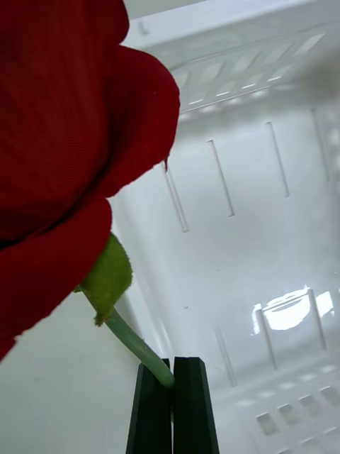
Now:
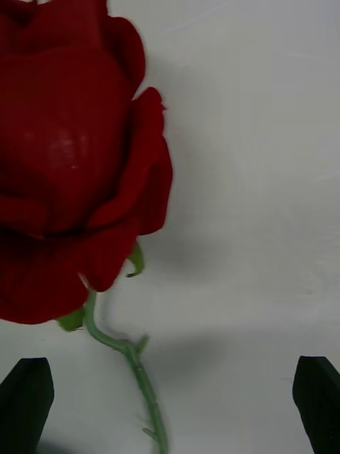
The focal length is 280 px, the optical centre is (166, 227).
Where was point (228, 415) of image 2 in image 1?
[11, 410]
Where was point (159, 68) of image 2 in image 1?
out of view
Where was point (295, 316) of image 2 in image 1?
[25, 342]
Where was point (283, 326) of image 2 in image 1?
[21, 349]
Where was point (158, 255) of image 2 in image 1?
out of view
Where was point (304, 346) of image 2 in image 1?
[39, 358]
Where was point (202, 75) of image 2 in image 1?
out of view
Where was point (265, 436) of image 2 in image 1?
[41, 419]
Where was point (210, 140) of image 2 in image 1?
out of view
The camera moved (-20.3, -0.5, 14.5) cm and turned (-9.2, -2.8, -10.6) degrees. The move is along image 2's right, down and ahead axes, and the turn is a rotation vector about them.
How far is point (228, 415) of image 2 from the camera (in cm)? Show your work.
Same point in image 1: (11, 410)
Lens distortion: small
Without the rotation = (11, 410) rotated by (9.2, 2.8, 10.6) degrees = (15, 322)
Disparity in x = 15 - 228 = -213 px
Pixels from centre = 15 - 166 = -151 px
Depth = (focal length · move right - pixels from centre · move ahead) / disparity = (280 · (-20.3) - (-151) · 14.5) / (-213) = (-5684 - (-2189.5)) / (-213) = -3494.5 / (-213) = 16.4 cm
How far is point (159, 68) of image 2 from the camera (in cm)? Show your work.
Same point in image 1: out of view, so can't triangulate
Depth ≈ 10.5 cm
